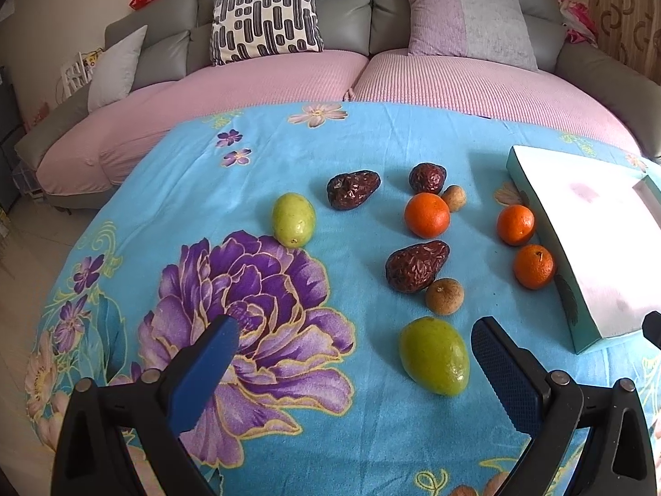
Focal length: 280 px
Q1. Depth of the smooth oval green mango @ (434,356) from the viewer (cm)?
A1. 13.7 cm

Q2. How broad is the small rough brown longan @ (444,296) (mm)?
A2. 27 mm

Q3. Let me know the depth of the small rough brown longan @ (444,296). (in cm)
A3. 17.1 cm

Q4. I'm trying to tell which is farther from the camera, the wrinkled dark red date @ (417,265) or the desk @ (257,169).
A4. the desk

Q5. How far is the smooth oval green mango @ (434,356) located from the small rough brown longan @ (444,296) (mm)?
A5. 45 mm

